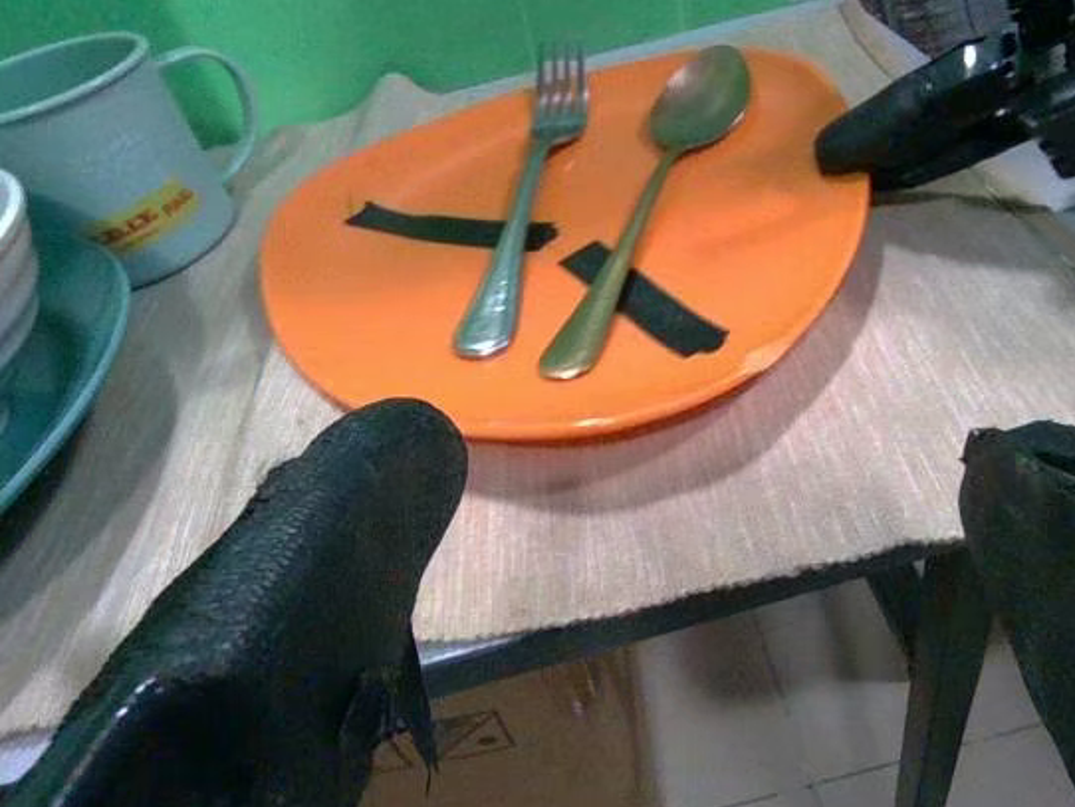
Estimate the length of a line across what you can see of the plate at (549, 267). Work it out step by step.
True size ≈ 19.8 cm
Edge pixels: (279, 345), (865, 178)
Size in pixels = √((865 - 279)² + (345 - 178)²) = 609 px
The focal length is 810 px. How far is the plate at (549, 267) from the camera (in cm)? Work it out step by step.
Depth = focal length × true size / size in pixels = 810 × 19.8 / 609 = 26.3 cm
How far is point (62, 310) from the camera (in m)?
0.27
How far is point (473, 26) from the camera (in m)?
0.41
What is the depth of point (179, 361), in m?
0.29
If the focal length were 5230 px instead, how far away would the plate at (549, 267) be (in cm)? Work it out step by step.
Depth = focal length × true size / size in pixels = 5230 × 19.8 / 609 = 170.0 cm
